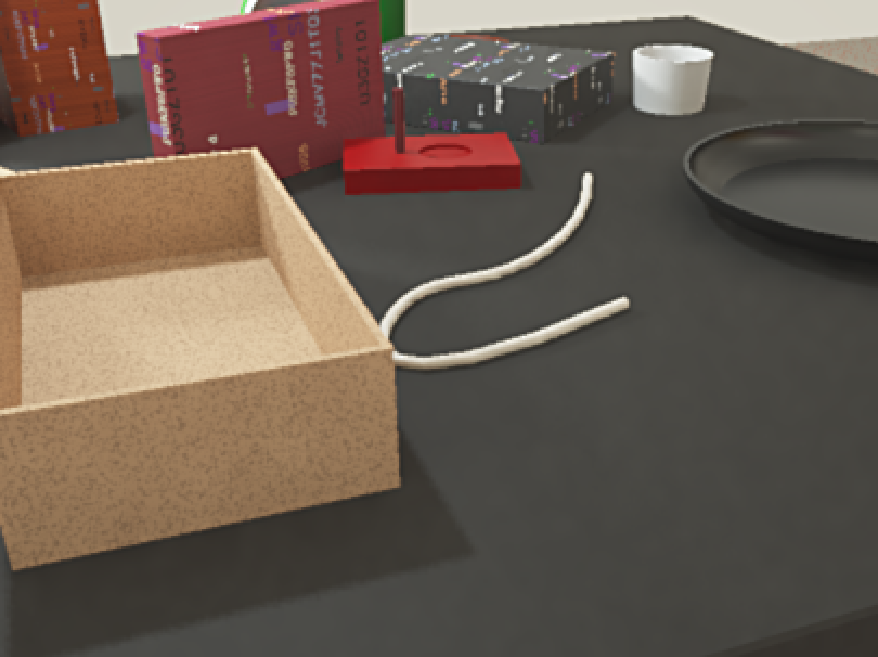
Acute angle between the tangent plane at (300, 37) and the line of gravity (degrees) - 0°
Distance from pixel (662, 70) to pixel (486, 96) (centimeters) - 16.6 cm
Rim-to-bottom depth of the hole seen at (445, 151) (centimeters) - 0.3 cm
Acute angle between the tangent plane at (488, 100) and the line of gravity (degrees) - 0°
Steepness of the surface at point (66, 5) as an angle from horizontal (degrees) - 90°
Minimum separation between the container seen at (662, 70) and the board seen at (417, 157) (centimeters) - 18.4 cm
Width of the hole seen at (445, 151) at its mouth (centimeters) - 3.8 cm
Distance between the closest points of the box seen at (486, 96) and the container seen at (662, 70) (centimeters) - 1.9 cm
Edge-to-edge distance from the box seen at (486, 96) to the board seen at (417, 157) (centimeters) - 4.4 cm
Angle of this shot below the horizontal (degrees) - 26°
